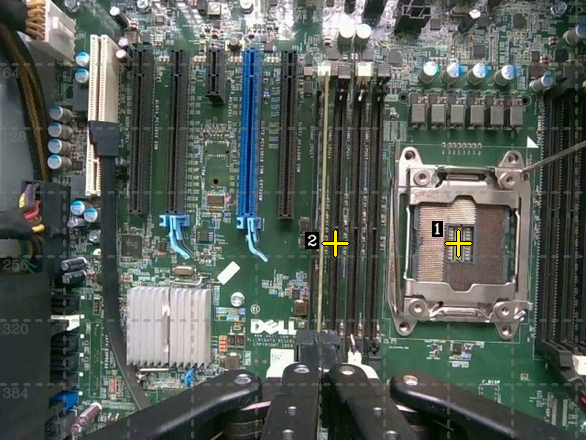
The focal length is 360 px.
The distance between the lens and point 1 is 19.5 cm.
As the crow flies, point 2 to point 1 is 6.7 cm.
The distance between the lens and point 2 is 19.8 cm.
